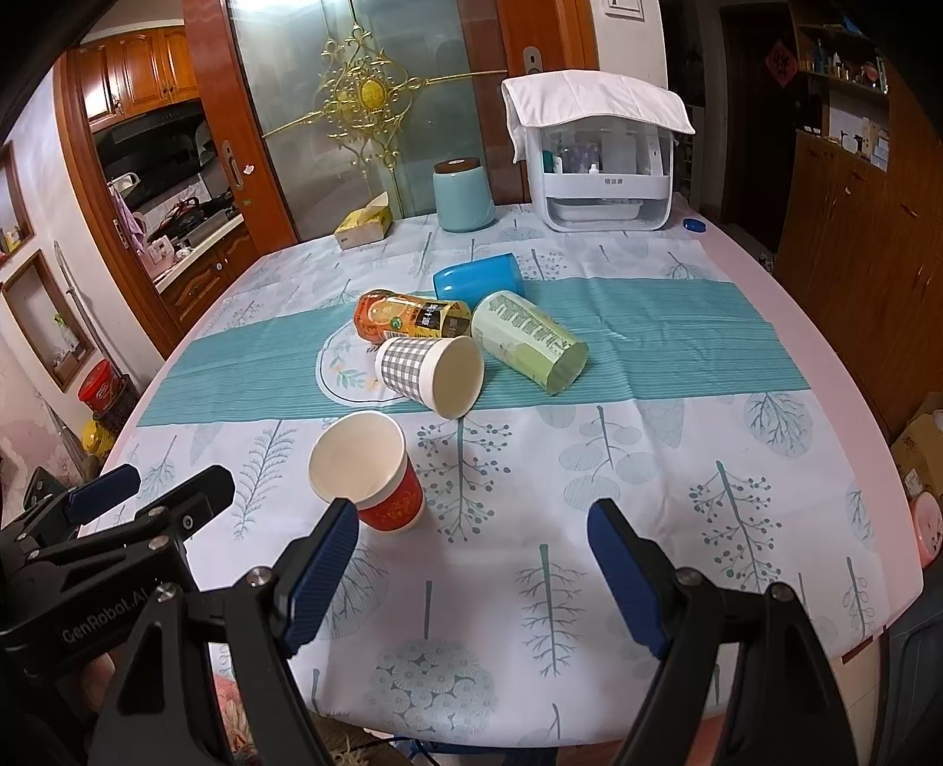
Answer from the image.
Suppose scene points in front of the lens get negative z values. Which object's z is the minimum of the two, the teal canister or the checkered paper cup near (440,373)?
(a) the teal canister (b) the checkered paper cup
a
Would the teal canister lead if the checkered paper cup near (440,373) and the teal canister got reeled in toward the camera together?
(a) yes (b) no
b
